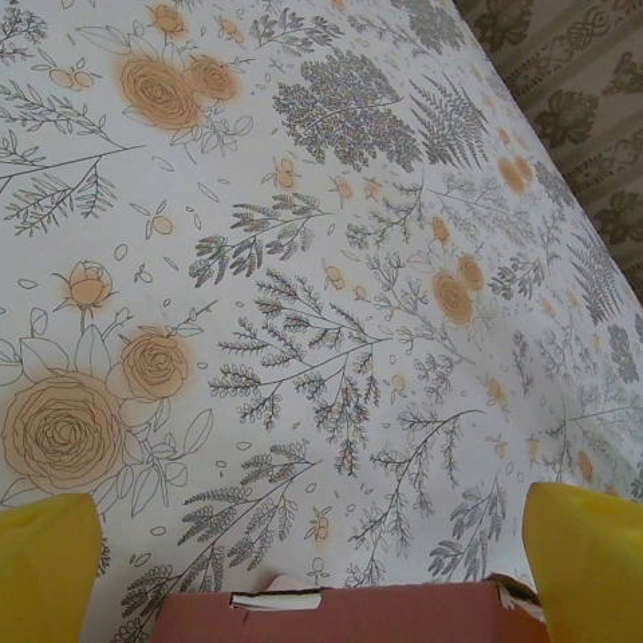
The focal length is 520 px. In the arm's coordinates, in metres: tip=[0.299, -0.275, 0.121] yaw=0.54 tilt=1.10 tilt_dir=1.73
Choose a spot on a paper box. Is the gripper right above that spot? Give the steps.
Paper box: pixel (464, 612)
Where the gripper would land: (113, 562)
Gap right in the picture ≈ 0.024 m
Gap up in the picture ≈ -0.016 m
Picture right, in the arm's axes = (cos(yaw), sin(yaw)) = (cos(0.54), sin(0.54)) = (0.858, 0.514)
Picture up, in the arm's axes = (-sin(yaw), cos(yaw)) = (-0.514, 0.858)
Move = gap right × picture right + gap up × picture up = 0.024 × (0.858, 0.514) + (-0.016) × (-0.514, 0.858) = (0.029, -0.001) m
Target = tip + move = (0.299, -0.275) + (0.029, -0.001) = (0.328, -0.276) m
Distance to move = √(0.029² + (-0.001)²) = 0.029 m
Lined up (within 0.02 m)? 0.029 ≥ 0.02, so no
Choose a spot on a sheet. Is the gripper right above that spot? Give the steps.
Sheet: pixel (249, 273)
Where the gripper would land: (113, 562)
Gap right in the picture ≈ 0.042 m
Gap up in the picture ≈ 0.129 m
Picture right, in the arm's axes = (cos(yaw), sin(yaw)) = (cos(0.54), sin(0.54)) = (0.858, 0.514)
Picture up, in the arm's axes = (-sin(yaw), cos(yaw)) = (-0.514, 0.858)
Move = gap right × picture right + gap up × picture up = 0.042 × (0.858, 0.514) + 0.129 × (-0.514, 0.858) = (-0.030, 0.132) m
Target = tip + move = (0.299, -0.275) + (-0.030, 0.132) = (0.269, -0.143) m
Distance to move = √((-0.030)² + 0.132²) = 0.135 m
Lined up (within 0.02 m)? 0.135 ≥ 0.02, so no
